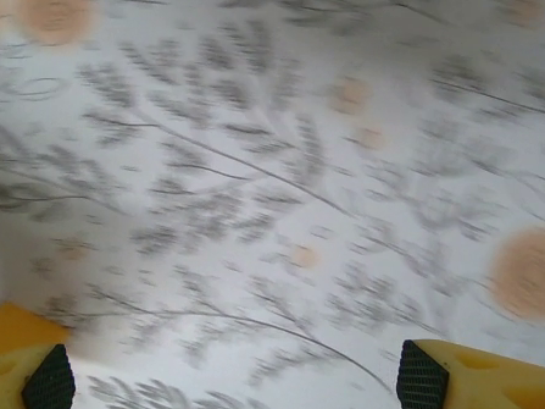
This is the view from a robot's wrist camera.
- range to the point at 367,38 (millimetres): 180
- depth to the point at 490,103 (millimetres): 187
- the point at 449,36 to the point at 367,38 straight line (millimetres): 30
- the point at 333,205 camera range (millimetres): 195
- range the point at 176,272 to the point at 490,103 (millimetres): 142
